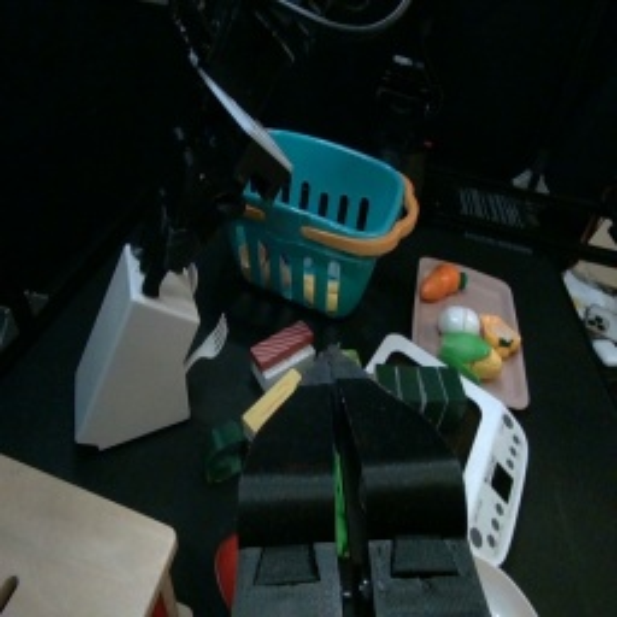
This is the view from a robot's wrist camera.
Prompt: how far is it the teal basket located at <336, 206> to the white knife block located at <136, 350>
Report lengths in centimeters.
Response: 34.7

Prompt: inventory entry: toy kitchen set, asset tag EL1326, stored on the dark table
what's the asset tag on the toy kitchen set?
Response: EL1326

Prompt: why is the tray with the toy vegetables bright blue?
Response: it isn't blue, the tray under the toy vegetables is a pinkish colour.

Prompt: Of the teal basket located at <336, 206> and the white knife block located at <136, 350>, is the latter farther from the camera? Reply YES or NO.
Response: NO.

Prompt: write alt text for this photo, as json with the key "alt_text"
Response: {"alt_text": "a black gripper over a dark table with a basket, a knife block and toy food"}

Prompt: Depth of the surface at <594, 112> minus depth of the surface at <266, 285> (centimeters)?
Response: 26.8

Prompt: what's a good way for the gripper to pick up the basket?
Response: grab it by the handle and lift slowly so nothing inside tips out.

